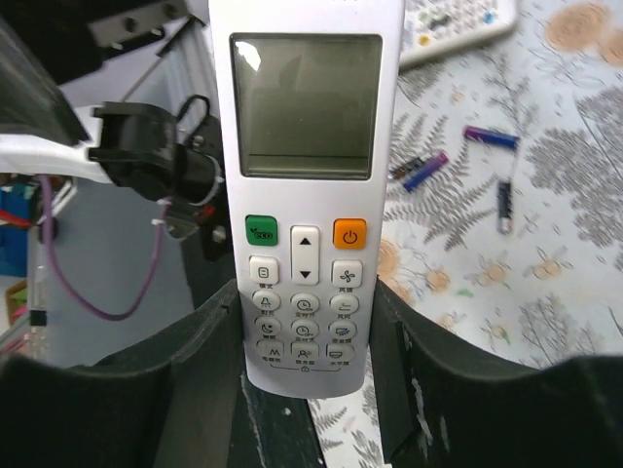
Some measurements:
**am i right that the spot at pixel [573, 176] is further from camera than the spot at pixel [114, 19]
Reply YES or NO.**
YES

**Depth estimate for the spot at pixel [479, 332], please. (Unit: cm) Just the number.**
28.2

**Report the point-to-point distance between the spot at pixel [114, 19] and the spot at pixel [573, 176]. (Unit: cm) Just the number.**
29.5

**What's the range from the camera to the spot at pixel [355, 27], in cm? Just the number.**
8.8

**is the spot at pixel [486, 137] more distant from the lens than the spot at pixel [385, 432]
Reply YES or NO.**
YES

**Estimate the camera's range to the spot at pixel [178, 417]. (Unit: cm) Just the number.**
6.7

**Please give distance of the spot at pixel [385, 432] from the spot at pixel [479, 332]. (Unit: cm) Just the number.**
20.4

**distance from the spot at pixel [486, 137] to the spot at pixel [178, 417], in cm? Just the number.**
30.6

